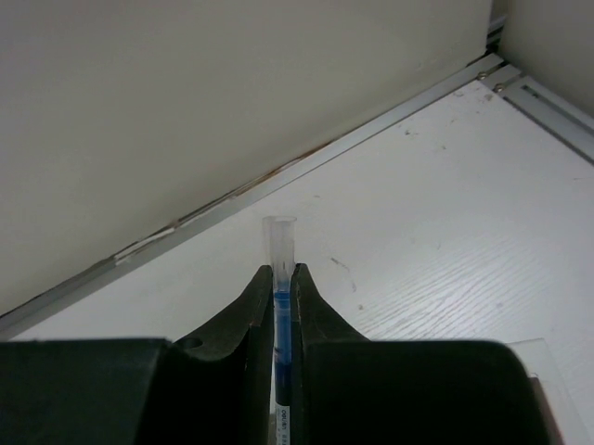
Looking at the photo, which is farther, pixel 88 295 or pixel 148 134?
pixel 88 295

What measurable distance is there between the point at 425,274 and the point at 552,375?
171 millimetres

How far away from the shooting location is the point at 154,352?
0.033m

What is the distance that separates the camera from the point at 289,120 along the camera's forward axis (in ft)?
1.377

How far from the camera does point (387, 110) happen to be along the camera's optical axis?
18.29 inches

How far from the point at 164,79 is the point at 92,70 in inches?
2.27

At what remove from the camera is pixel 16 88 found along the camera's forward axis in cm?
28.7

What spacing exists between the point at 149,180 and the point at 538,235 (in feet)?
1.281

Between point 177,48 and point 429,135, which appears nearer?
point 177,48

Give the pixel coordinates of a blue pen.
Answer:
[278, 297]

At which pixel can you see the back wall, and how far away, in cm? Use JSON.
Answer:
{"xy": [186, 111], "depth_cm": 36.1}

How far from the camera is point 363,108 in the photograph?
1.489 feet

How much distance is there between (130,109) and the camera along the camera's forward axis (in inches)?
13.24

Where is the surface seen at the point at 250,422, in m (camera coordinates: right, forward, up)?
(-0.009, 0.064, -0.035)

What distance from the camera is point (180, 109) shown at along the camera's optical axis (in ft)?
1.170

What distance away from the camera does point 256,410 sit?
0.069 meters

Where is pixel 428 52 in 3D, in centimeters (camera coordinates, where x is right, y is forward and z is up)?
(15.4, 43.4, 20.6)

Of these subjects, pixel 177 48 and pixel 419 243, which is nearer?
pixel 177 48

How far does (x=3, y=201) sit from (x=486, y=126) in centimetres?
50.0
